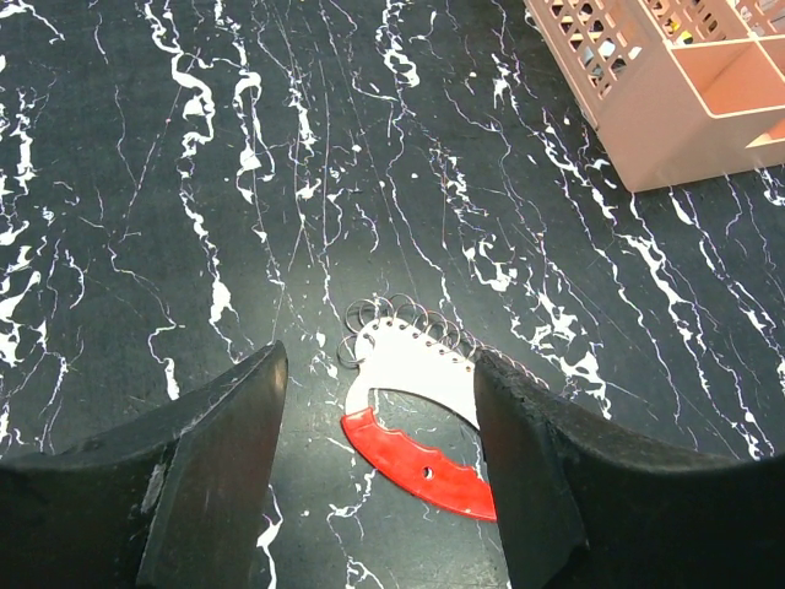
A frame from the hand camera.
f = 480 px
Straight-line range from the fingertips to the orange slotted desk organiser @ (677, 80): 321 millimeters.
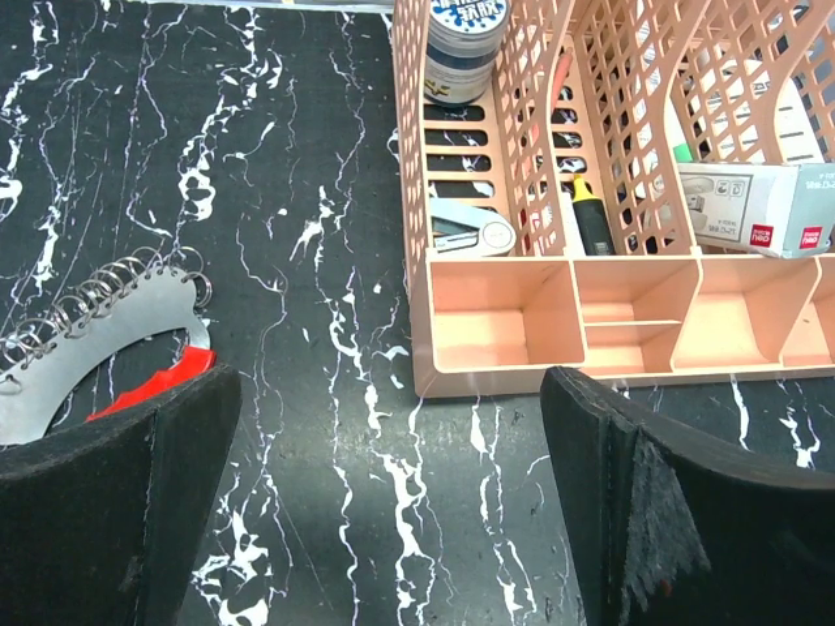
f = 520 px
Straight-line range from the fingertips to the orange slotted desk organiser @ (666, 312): 248 millimeters.
